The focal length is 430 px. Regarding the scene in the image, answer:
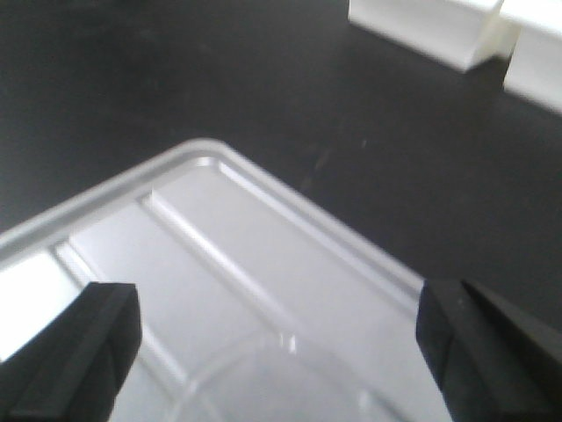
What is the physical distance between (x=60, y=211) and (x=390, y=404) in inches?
6.95

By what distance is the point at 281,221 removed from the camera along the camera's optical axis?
0.223 metres

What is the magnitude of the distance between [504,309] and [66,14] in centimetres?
45.6

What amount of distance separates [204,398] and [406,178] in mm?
172

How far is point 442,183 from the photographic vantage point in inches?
10.42

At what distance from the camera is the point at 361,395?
161mm

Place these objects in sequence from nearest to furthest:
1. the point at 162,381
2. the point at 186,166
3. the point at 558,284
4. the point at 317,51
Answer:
the point at 162,381 < the point at 558,284 < the point at 186,166 < the point at 317,51

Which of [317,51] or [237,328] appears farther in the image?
[317,51]

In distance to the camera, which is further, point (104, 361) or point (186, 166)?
point (186, 166)

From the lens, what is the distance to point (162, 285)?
0.621 feet

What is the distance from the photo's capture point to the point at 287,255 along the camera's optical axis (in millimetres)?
207

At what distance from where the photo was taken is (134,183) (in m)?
0.241

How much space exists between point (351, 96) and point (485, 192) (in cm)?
12.6

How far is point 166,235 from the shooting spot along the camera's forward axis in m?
0.210

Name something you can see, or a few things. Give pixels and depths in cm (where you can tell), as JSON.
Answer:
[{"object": "silver tray", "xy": [220, 202], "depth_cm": 23.0}, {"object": "clear beaker", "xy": [290, 387]}]

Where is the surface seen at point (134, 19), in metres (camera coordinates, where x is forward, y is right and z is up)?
(0.420, -0.139, 0.169)

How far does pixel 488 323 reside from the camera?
9.0 cm

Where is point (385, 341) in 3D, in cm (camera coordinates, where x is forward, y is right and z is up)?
(17.8, 4.3, -5.9)
